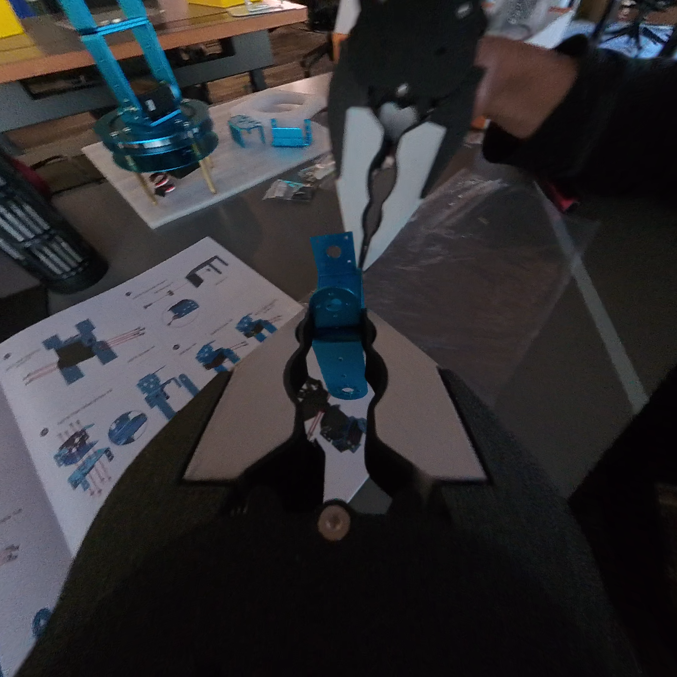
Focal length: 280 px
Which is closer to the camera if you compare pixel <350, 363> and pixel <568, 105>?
pixel <350, 363>
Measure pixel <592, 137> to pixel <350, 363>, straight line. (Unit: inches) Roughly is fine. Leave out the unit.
13
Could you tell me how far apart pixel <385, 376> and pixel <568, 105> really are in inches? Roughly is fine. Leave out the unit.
12
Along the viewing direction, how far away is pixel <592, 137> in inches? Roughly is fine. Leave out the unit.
10
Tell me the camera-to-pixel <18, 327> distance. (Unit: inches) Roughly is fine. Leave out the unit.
10
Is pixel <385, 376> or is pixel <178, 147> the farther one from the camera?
pixel <178, 147>
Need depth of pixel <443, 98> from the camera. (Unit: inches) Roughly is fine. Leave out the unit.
7
